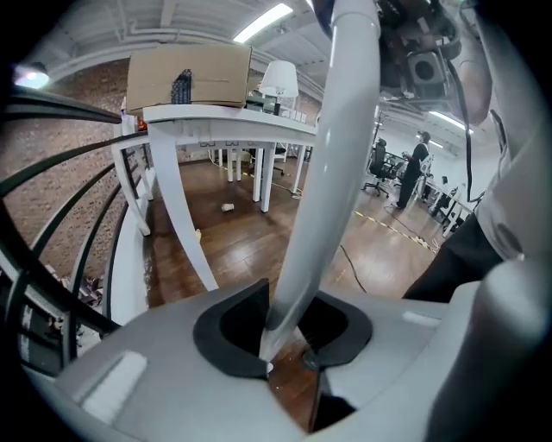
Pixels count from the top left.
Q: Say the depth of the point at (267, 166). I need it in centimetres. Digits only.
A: 110.2
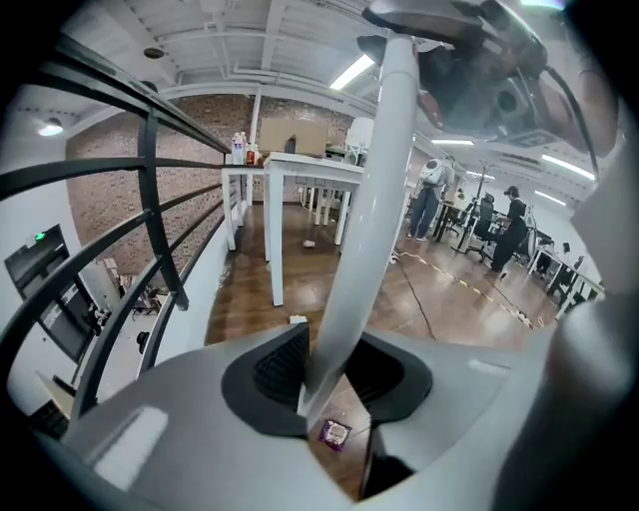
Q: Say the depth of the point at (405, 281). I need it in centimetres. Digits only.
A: 120.0
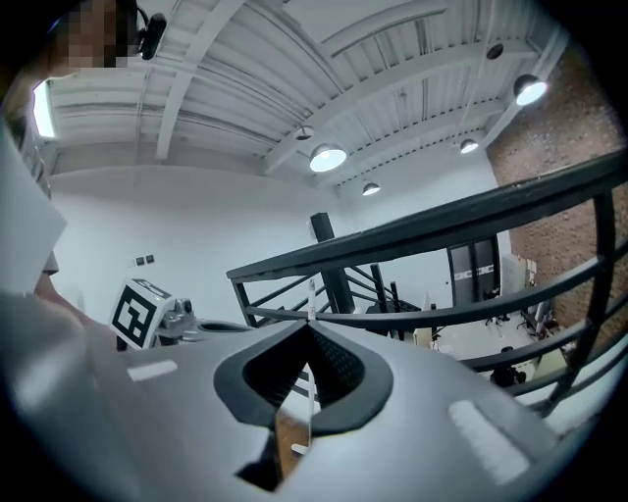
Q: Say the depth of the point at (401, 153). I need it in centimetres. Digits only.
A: 386.9
